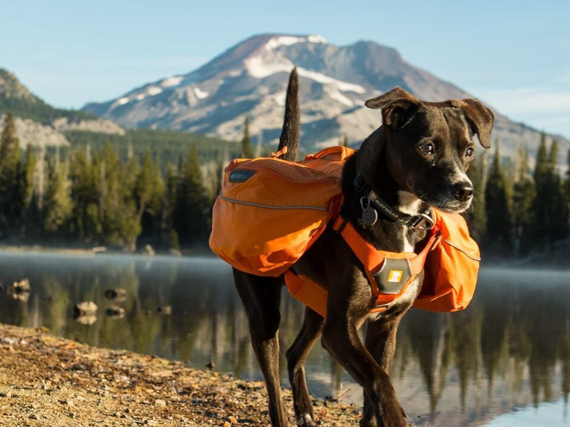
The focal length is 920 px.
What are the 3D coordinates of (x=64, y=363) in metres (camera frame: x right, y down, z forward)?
(-2.43, 1.66, 9.97)

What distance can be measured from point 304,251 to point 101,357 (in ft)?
19.3

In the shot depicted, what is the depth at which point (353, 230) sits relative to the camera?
5.50 m

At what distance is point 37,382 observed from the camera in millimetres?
8418

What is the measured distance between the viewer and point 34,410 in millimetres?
7058

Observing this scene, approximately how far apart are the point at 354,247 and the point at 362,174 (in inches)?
18.7

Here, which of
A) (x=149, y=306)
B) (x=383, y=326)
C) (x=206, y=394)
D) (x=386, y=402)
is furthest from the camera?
(x=149, y=306)

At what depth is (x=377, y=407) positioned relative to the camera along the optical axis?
4.98 meters

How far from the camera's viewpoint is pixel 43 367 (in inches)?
375

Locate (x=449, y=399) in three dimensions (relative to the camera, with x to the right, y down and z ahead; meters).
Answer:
(1.99, 2.27, 11.48)

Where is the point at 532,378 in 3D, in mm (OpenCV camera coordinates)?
(3600, 2424, 13883)

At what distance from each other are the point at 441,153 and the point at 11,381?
4961mm

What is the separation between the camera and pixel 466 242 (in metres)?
6.40

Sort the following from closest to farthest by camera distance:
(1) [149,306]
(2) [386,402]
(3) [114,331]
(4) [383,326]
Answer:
(2) [386,402] < (4) [383,326] < (3) [114,331] < (1) [149,306]

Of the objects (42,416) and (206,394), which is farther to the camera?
(206,394)

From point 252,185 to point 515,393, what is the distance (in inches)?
291

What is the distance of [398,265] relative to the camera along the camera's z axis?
5521 mm

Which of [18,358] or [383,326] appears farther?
[18,358]

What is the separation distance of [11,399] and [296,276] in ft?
9.07

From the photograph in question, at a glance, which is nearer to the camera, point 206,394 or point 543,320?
point 206,394

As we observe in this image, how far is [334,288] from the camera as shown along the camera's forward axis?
5523 mm

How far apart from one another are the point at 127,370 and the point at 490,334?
11.9 meters

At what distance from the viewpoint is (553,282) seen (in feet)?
200
